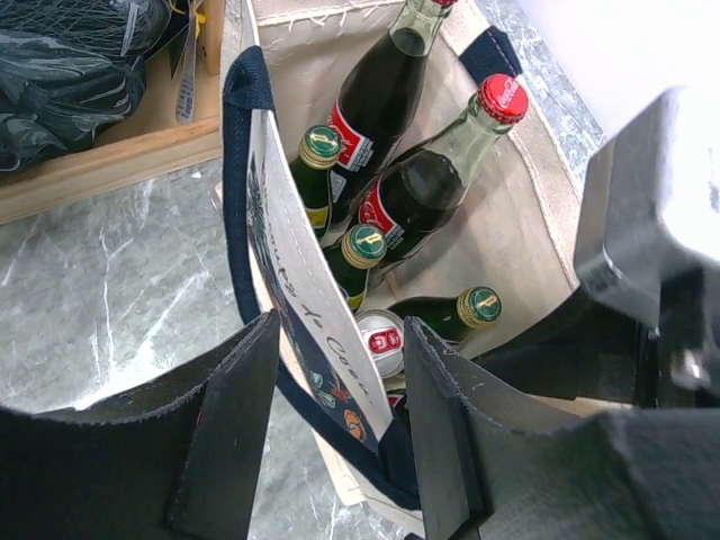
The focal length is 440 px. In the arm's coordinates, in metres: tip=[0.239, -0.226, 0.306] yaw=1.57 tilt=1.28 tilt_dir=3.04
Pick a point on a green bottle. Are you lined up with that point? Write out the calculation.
Green bottle: at (361, 248)
Spot straight below the gripper: (251, 402)
Error right in the picture ≈ 0.042 m
Error up in the picture ≈ 0.080 m
Picture right, in the arm's axes = (cos(yaw), sin(yaw)) = (cos(1.57), sin(1.57)) = (0.001, 1.000)
Picture up, in the arm's axes = (-sin(yaw), cos(yaw)) = (-1.000, 0.001)
Move = error right × picture right + error up × picture up = 0.042 × (0.001, 1.000) + 0.080 × (-1.000, 0.001) = (-0.080, 0.042) m
Target = tip + move = (0.239, -0.226) + (-0.080, 0.042) = (0.159, -0.184) m
Distance to move = √((-0.080)² + 0.042²) = 0.090 m
Lined up (within 0.02 m)? 0.090 ≥ 0.02, so no
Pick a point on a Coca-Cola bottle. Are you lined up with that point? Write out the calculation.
Coca-Cola bottle: at (376, 106)
Spot straight below the gripper: (251, 402)
Error right in the picture ≈ 0.048 m
Error up in the picture ≈ 0.185 m
Picture right, in the arm's axes = (cos(yaw), sin(yaw)) = (cos(1.57), sin(1.57)) = (0.001, 1.000)
Picture up, in the arm's axes = (-sin(yaw), cos(yaw)) = (-1.000, 0.001)
Move = error right × picture right + error up × picture up = 0.048 × (0.001, 1.000) + 0.185 × (-1.000, 0.001) = (-0.185, 0.048) m
Target = tip + move = (0.239, -0.226) + (-0.185, 0.048) = (0.054, -0.178) m
Distance to move = √((-0.185)² + 0.048²) = 0.191 m
Lined up (within 0.02 m)? 0.191 ≥ 0.02, so no
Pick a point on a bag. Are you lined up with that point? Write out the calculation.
Bag: at (511, 236)
Spot straight below the gripper: (251, 402)
Error right in the picture ≈ 0.156 m
Error up in the picture ≈ 0.105 m
Picture right, in the arm's axes = (cos(yaw), sin(yaw)) = (cos(1.57), sin(1.57)) = (0.001, 1.000)
Picture up, in the arm's axes = (-sin(yaw), cos(yaw)) = (-1.000, 0.001)
Move = error right × picture right + error up × picture up = 0.156 × (0.001, 1.000) + 0.105 × (-1.000, 0.001) = (-0.105, 0.156) m
Target = tip + move = (0.239, -0.226) + (-0.105, 0.156) = (0.134, -0.070) m
Distance to move = √((-0.105)² + 0.156²) = 0.188 m
Lined up (within 0.02 m)? 0.188 ≥ 0.02, so no
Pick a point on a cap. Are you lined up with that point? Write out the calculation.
Cap: at (503, 100)
Spot straight below the gripper: (251, 402)
Error right in the picture ≈ 0.084 m
Error up in the picture ≈ 0.125 m
Picture right, in the arm's axes = (cos(yaw), sin(yaw)) = (cos(1.57), sin(1.57)) = (0.001, 1.000)
Picture up, in the arm's axes = (-sin(yaw), cos(yaw)) = (-1.000, 0.001)
Move = error right × picture right + error up × picture up = 0.084 × (0.001, 1.000) + 0.125 × (-1.000, 0.001) = (-0.125, 0.084) m
Target = tip + move = (0.239, -0.226) + (-0.125, 0.084) = (0.114, -0.142) m
Distance to move = √((-0.125)² + 0.084²) = 0.151 m
Lined up (within 0.02 m)? 0.151 ≥ 0.02, so no
